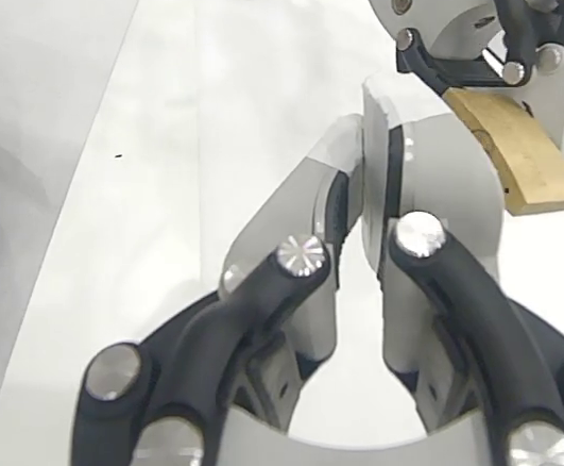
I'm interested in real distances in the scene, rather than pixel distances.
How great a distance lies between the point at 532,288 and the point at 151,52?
295 millimetres

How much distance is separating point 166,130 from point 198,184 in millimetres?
37

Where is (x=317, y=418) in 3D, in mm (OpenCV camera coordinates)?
(20, 96, 293)

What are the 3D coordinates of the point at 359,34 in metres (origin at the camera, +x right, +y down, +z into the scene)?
(0.058, -0.144, 0.351)

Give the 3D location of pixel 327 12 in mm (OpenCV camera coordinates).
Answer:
(34, -159, 348)

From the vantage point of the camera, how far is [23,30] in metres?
0.926

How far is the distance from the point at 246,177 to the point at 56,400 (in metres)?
0.144

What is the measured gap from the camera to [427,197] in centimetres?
9.8

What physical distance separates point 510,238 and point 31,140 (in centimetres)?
81.6

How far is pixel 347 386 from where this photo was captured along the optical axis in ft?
0.987

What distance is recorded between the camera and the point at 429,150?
0.097 m

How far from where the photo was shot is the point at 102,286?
0.276 m

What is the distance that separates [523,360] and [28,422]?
247mm

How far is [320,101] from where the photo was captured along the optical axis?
0.331 metres

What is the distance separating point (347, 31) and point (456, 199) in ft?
0.947

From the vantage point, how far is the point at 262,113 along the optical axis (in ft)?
1.045

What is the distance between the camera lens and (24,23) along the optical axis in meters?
0.929

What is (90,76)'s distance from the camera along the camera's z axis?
94.4 cm
